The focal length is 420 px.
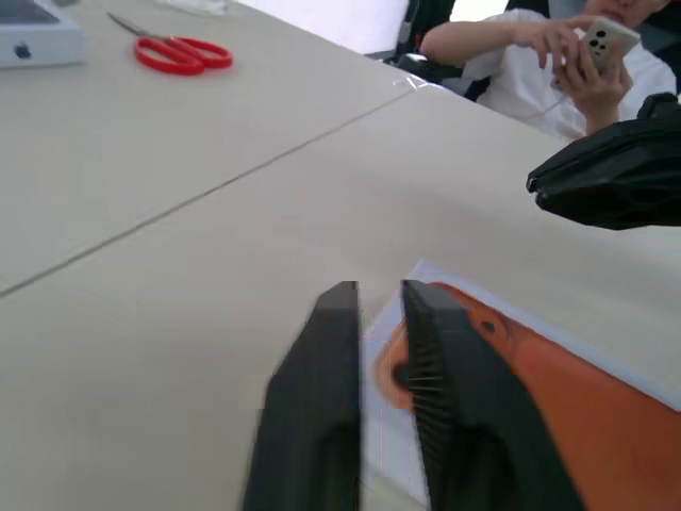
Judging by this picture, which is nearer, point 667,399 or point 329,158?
point 667,399

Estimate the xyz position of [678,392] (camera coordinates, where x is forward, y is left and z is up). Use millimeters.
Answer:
(221, -180, -71)

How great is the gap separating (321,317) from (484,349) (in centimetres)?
3.0

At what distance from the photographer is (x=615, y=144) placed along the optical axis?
0.133 meters

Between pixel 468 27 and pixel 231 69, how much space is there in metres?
0.617

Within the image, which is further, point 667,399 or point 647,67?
point 647,67

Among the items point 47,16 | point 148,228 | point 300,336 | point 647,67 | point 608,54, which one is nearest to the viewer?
point 300,336

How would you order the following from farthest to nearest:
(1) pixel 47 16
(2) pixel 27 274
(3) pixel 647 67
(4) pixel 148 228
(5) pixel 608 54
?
1. (3) pixel 647 67
2. (5) pixel 608 54
3. (1) pixel 47 16
4. (4) pixel 148 228
5. (2) pixel 27 274

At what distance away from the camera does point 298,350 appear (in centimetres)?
7.3

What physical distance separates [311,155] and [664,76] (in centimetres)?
85.3

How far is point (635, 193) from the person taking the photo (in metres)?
0.128

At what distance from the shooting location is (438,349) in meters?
0.069

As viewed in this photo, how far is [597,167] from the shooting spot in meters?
0.135

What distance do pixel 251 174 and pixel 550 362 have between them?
21.4cm

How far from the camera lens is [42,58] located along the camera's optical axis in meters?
0.331

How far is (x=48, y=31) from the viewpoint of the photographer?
1.077 feet

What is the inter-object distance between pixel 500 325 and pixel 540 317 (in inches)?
1.53

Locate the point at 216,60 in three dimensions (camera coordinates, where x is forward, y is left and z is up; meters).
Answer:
(0.413, 0.122, 0.198)

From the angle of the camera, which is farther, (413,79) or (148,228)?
(413,79)

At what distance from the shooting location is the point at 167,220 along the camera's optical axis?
23.3 cm

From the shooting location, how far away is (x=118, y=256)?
0.674 ft

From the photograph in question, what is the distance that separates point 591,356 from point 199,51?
0.425m

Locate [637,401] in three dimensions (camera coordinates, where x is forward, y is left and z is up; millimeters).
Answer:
(194, -140, -67)
